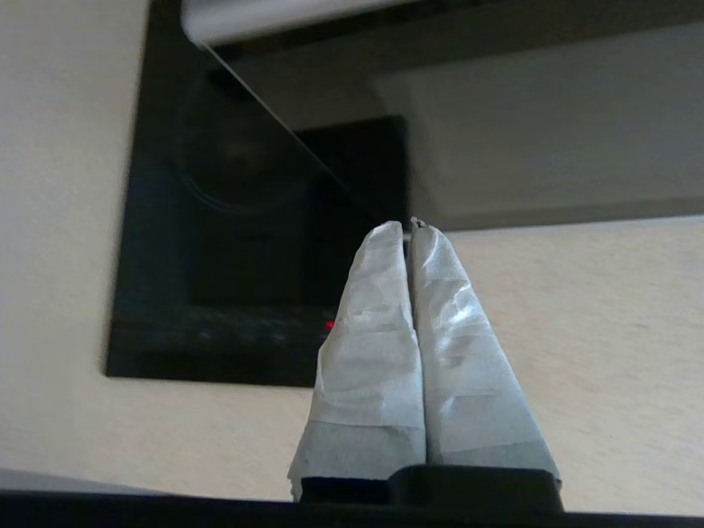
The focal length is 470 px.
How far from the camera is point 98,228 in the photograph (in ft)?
1.596

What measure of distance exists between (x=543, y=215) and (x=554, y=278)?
4.5 cm

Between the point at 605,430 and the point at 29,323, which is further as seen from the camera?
the point at 29,323

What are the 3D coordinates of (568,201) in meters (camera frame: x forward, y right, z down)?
(0.288, 0.133, -0.038)

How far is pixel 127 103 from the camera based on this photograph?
0.493 meters

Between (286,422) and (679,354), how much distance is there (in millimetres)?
282

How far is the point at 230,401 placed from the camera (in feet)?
1.321

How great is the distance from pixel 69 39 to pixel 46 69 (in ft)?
0.147

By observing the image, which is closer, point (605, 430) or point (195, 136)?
point (605, 430)

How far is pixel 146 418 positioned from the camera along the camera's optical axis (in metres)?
0.434

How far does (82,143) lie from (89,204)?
0.072 meters

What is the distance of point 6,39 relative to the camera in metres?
0.587

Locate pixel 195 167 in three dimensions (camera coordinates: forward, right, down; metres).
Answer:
(0.446, -0.147, -0.090)

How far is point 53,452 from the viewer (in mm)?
474

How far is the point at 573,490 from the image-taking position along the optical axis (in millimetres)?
302

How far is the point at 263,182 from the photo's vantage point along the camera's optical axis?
415 mm
